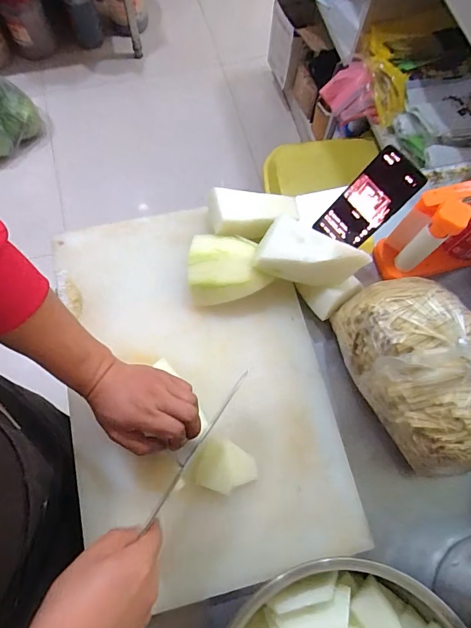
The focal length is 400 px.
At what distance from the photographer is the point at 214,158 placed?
1803 mm

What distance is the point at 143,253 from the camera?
616 mm

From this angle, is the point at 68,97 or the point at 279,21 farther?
the point at 68,97

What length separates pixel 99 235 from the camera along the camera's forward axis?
2.023 feet

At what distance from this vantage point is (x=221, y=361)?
56.5 centimetres

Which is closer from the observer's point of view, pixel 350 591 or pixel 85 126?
pixel 350 591

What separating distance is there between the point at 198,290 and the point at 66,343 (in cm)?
20.6

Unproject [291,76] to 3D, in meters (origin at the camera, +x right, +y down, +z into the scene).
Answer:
(0.223, -0.946, 1.596)

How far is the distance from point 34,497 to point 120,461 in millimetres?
115

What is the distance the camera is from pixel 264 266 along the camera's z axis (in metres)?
0.553

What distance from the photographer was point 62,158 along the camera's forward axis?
176.8 cm

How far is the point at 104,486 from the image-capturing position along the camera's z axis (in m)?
0.504

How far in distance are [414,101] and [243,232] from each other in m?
0.710

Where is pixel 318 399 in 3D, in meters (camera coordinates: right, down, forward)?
(0.116, 0.119, 0.562)

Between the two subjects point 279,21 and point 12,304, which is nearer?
point 12,304

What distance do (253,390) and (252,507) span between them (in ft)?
0.485

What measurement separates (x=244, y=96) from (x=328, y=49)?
505 mm

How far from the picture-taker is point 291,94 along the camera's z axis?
1658 mm

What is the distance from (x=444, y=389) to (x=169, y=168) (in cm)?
163.4

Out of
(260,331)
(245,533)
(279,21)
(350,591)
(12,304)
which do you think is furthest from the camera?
(279,21)

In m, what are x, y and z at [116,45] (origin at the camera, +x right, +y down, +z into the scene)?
(-0.509, -1.152, 1.726)

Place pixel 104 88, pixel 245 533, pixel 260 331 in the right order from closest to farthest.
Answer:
1. pixel 245 533
2. pixel 260 331
3. pixel 104 88

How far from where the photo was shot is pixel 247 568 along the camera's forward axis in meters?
0.485
